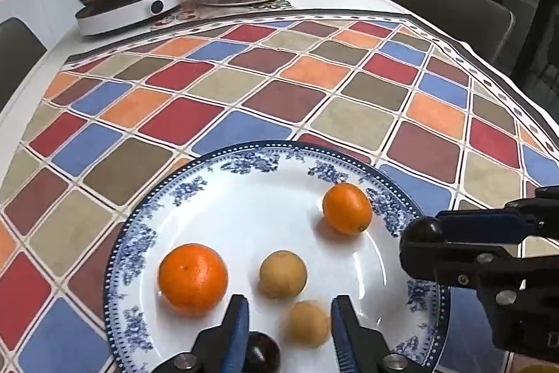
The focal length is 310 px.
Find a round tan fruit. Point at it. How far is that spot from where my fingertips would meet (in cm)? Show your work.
Where the fingertips would meet: at (289, 307), depth ~ 13.1 cm
Round tan fruit: at (309, 322), depth ~ 15.6 cm
Ahead = object depth - fingertip depth = 15.6 - 13.1 = 2.5 cm
Right of the fingertips ~ 1.0 cm
Down from the fingertips ~ 1.5 cm
Straight-line distance = sqrt(ahead**2 + right**2 + down**2) = sqrt(2.5**2 + 1.0**2 + 1.5**2) = 3.1 cm
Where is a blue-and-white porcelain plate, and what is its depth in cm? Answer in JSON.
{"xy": [243, 166], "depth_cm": 23.1}
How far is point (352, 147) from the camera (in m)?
0.262
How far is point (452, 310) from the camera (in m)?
0.180
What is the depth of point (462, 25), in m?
0.502
